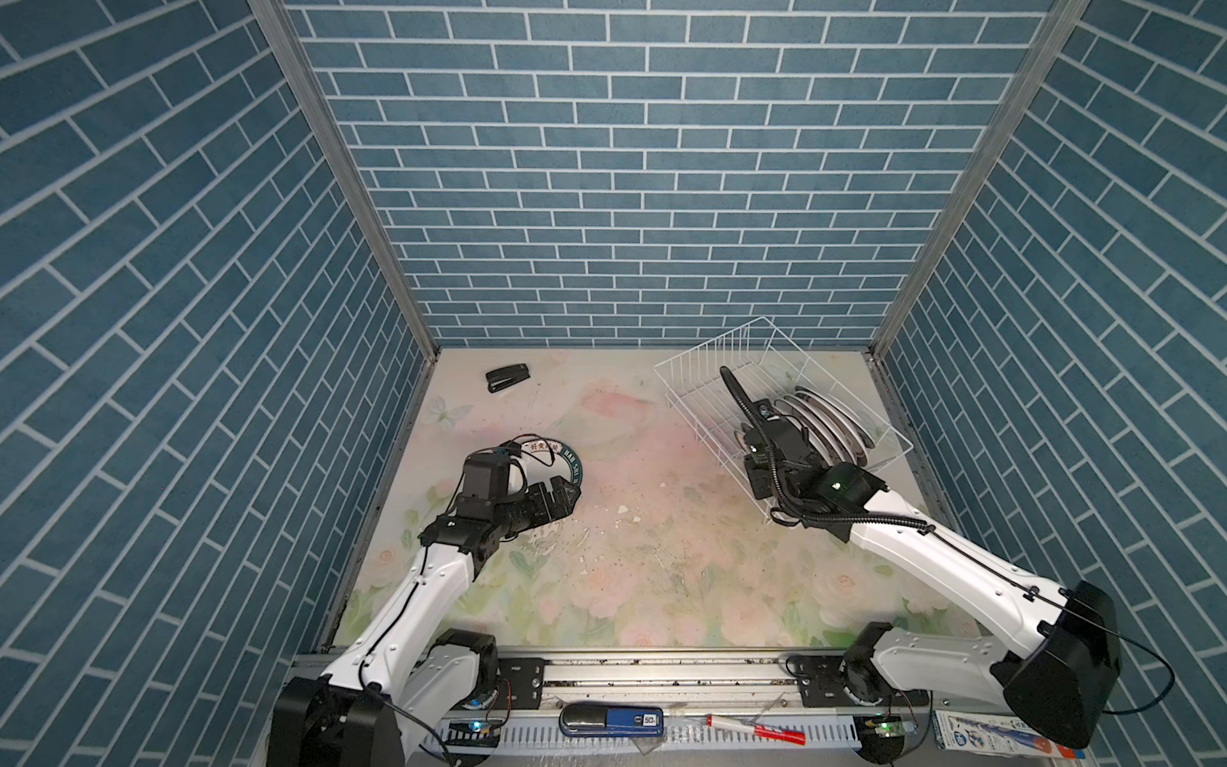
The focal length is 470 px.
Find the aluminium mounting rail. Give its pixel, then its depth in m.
(648, 704), 0.745 m
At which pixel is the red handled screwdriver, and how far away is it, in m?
(765, 733), 0.706 m
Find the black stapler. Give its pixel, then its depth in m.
(497, 379), 1.130 m
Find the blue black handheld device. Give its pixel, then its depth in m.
(579, 718), 0.671 m
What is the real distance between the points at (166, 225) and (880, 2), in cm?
102.1
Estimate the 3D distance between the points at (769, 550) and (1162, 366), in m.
0.611
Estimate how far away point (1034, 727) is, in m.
0.446
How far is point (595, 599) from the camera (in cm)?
83.7
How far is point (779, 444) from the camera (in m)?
0.582
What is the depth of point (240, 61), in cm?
67.7
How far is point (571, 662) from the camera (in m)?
0.788
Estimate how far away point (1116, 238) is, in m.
0.653
